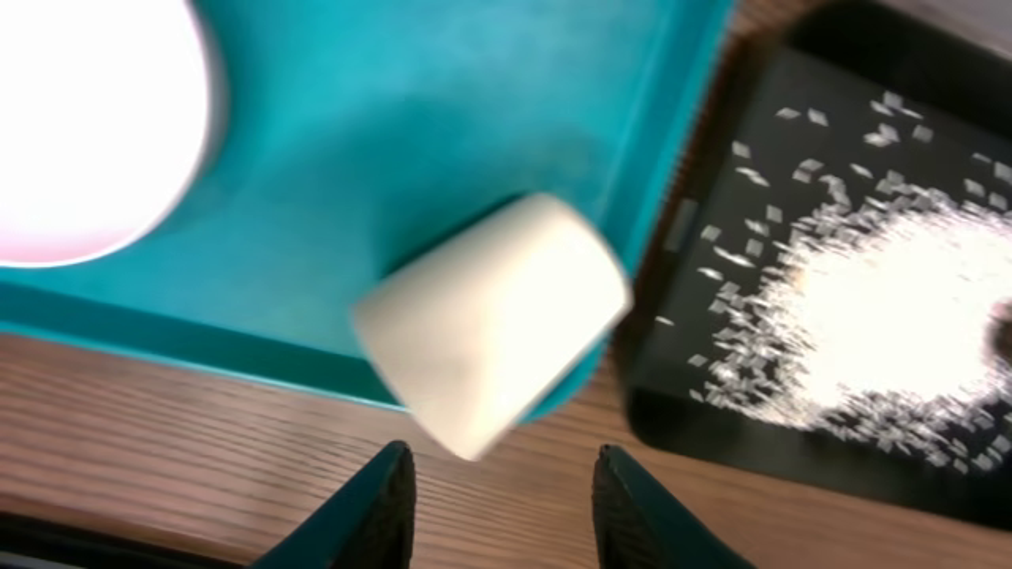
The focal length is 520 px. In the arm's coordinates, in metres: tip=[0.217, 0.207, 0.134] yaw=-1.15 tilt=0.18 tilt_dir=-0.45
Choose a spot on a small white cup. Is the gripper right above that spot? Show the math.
Small white cup: at (483, 321)
Spot straight below the gripper: (470, 316)
Error right in the picture ≈ 0.005 m
Error up in the picture ≈ -0.002 m
Picture right, in the arm's axes = (cos(yaw), sin(yaw)) = (cos(-1.15), sin(-1.15)) = (0.408, -0.913)
Picture up, in the arm's axes = (-sin(yaw), cos(yaw)) = (0.913, 0.408)
Move = error right × picture right + error up × picture up = 0.005 × (0.408, -0.913) + (-0.002) × (0.913, 0.408) = (0.000, -0.005) m
New position = tip + move = (0.217, 0.207) + (0.000, -0.005) = (0.217, 0.202) m
Distance to move = √(0.000² + (-0.005)²) = 0.005 m
Lined up (within 0.02 m)? 0.005 < 0.02, so yes
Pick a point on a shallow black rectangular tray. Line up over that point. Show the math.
Shallow black rectangular tray: at (859, 52)
Spot straight below the gripper: (470, 316)
Error right in the picture ≈ 0.162 m
Error up in the picture ≈ 0.088 m
Picture right, in the arm's axes = (cos(yaw), sin(yaw)) = (cos(-1.15), sin(-1.15)) = (0.408, -0.913)
Picture up, in the arm's axes = (-sin(yaw), cos(yaw)) = (0.913, 0.408)
Move = error right × picture right + error up × picture up = 0.162 × (0.408, -0.913) + 0.088 × (0.913, 0.408) = (0.146, -0.112) m
New position = tip + move = (0.217, 0.207) + (0.146, -0.112) = (0.363, 0.095) m
Distance to move = √(0.146² + (-0.112)²) = 0.184 m
Lined up before the move (within 0.02 m)? 0.184 ≥ 0.02, so no
